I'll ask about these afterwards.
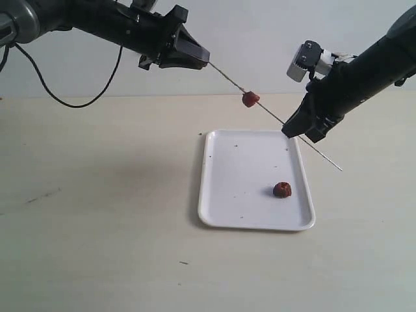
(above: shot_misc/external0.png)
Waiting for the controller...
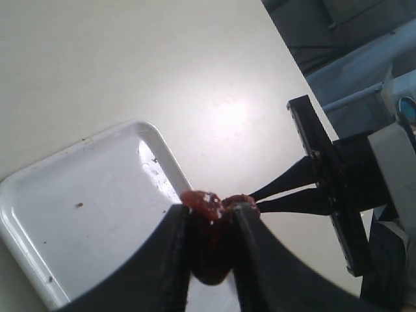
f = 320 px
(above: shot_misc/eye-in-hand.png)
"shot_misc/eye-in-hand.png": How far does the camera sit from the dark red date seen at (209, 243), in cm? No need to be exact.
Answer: Approx. 11 cm
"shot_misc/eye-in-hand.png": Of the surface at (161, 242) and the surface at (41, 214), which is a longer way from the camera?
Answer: The surface at (41, 214)
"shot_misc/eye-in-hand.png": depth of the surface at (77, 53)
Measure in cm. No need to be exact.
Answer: Approx. 37 cm
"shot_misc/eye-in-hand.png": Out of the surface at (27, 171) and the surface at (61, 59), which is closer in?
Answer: The surface at (27, 171)
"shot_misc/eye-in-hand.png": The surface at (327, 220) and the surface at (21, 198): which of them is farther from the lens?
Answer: The surface at (327, 220)
